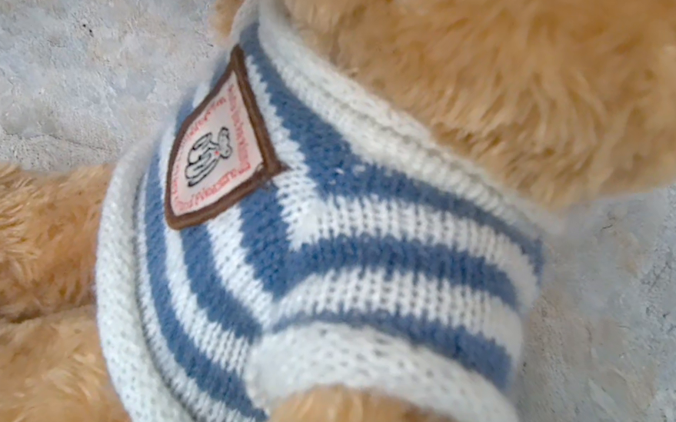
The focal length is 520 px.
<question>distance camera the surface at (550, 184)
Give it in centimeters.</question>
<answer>Somewhere near 9.2 centimeters.</answer>
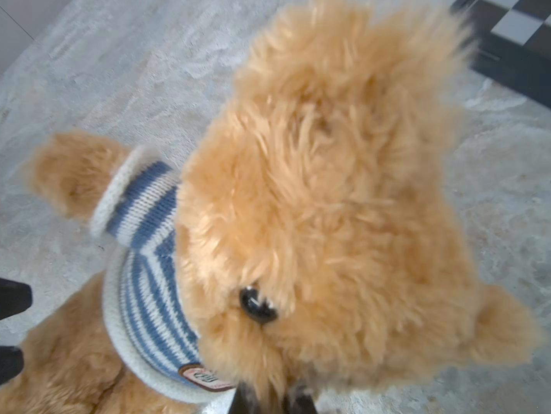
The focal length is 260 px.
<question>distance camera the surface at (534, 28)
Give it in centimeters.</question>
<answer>Somewhere near 23.6 centimeters.</answer>
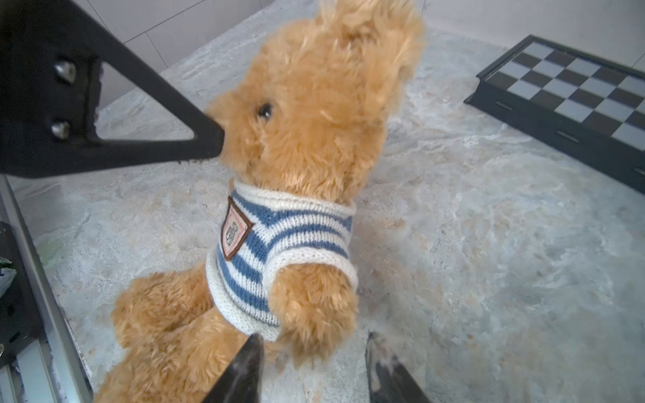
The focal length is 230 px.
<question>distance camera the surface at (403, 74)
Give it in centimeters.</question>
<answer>Somewhere near 11.8 centimeters.</answer>
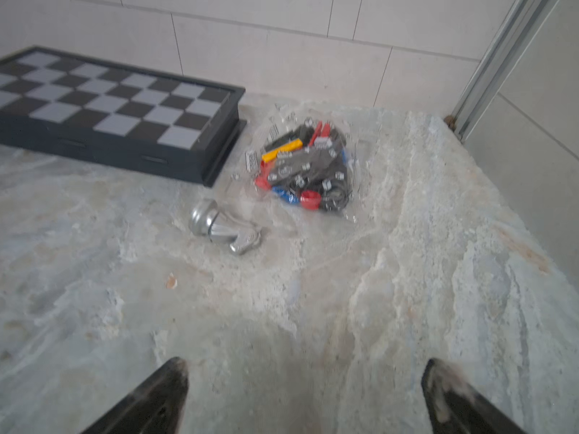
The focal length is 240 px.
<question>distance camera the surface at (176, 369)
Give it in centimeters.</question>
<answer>Somewhere near 8.7 centimeters.</answer>
